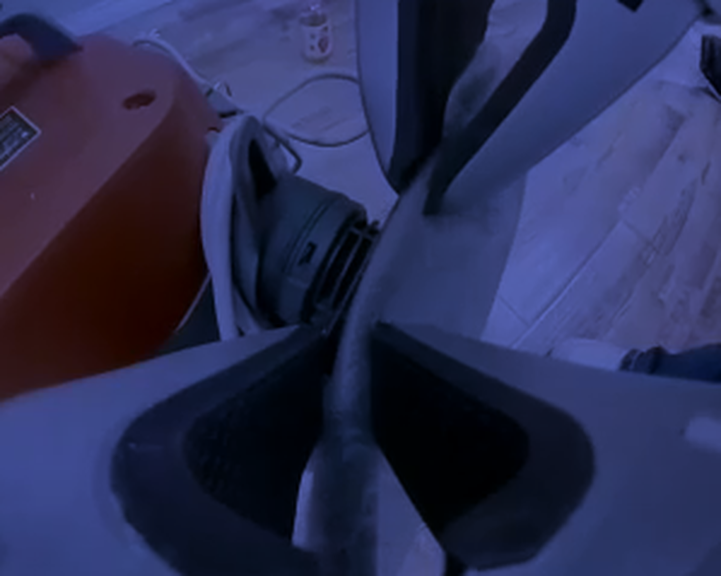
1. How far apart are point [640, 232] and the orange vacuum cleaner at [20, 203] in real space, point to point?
About 81.2 cm.
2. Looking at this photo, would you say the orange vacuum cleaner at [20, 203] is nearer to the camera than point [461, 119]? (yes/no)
Yes.
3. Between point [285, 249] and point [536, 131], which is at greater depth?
Point [285, 249].
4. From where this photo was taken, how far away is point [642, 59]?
About 6.5 cm.
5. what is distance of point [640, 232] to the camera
About 60.0 cm.
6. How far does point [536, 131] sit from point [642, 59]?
About 3.5 cm.
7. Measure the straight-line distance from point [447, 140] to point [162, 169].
About 9.8 cm.
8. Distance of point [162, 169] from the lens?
About 10.1 cm.
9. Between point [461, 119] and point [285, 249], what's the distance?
About 8.1 cm.
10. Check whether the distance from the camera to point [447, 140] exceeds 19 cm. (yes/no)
No.
